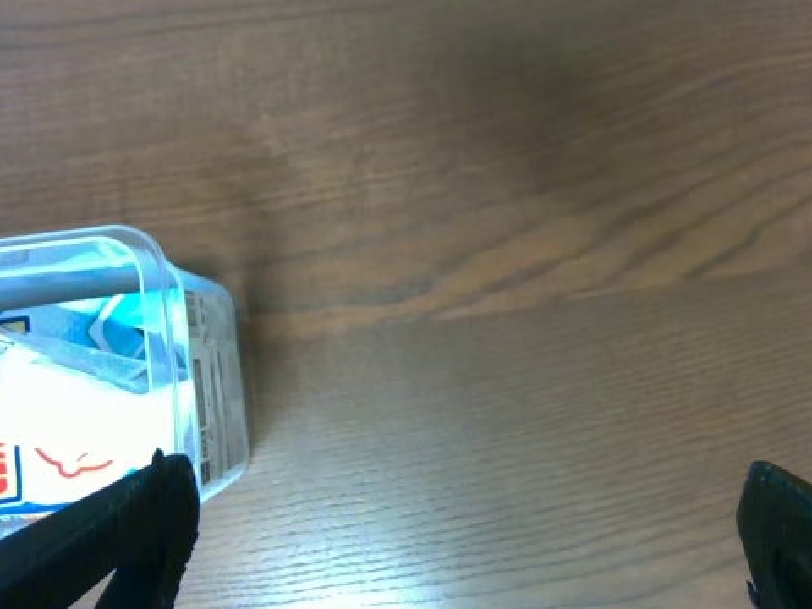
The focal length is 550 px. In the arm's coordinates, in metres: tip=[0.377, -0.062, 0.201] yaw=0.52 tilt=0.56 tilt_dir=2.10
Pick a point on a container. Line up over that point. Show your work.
Container: at (83, 286)
Going straight down, the gripper lands at: (470, 415)
Offset right in the image ≈ -0.195 m
Offset up in the image ≈ 0.064 m
Image right, in the arm's axes = (cos(yaw), sin(yaw)) = (cos(0.52), sin(0.52)) = (0.868, 0.497)
Image up, in the arm's axes = (-sin(yaw), cos(yaw)) = (-0.497, 0.868)
Move = offset right × image right + offset up × image up = -0.195 × (0.868, 0.497) + 0.064 × (-0.497, 0.868) = (-0.201, -0.041) m
New position = tip + move = (0.377, -0.062) + (-0.201, -0.041) = (0.176, -0.103) m
Length of the move = √((-0.201)² + (-0.041)²) = 0.205 m
Lined up before moving (within 0.02 m)? 0.205 ≥ 0.02, so no
